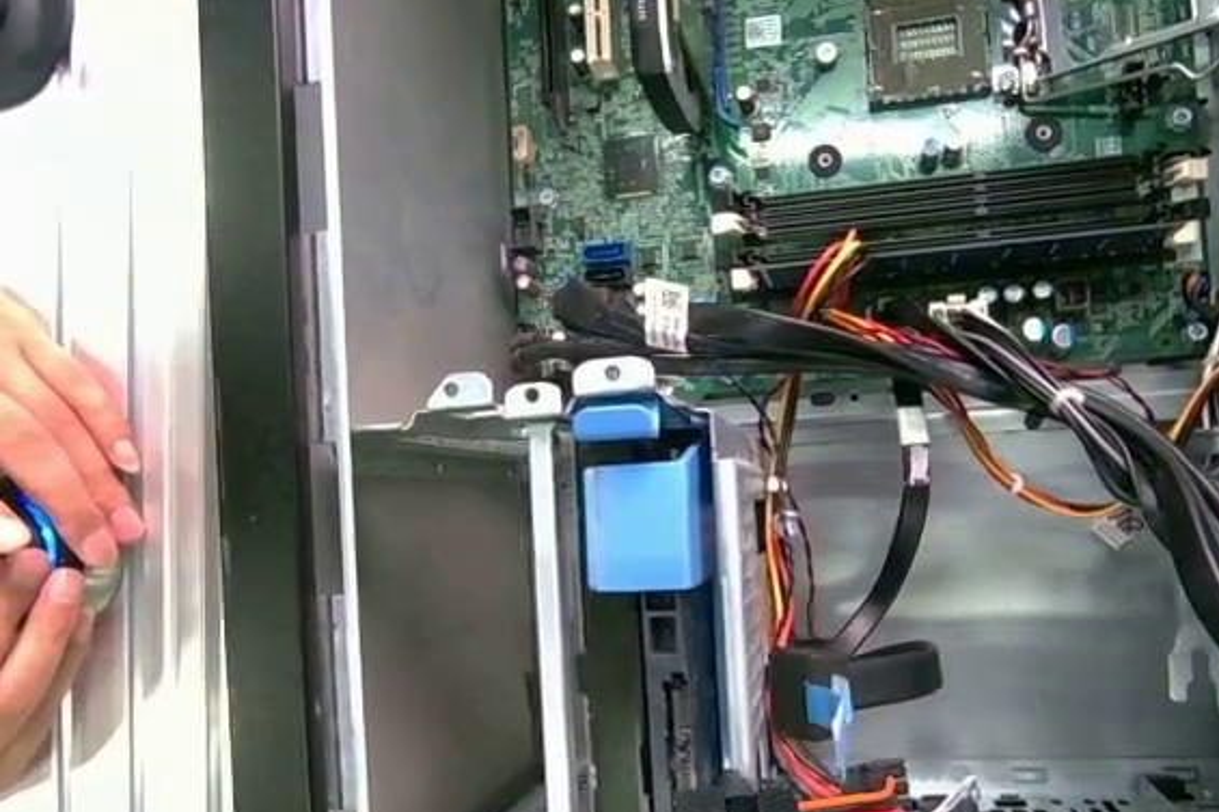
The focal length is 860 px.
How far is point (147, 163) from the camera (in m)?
0.385
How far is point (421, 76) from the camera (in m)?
0.268
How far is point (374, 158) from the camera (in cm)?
23.8
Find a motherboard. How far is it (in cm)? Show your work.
Pixel: (717, 115)
Edges: (512, 164), (1204, 164)
Size in pixels = 1204 - 512 = 692 px
Real size ≈ 23.9 cm
Depth = focal length * real size / size in pixels = 860 * 23.9 / 692 = 29.7 cm
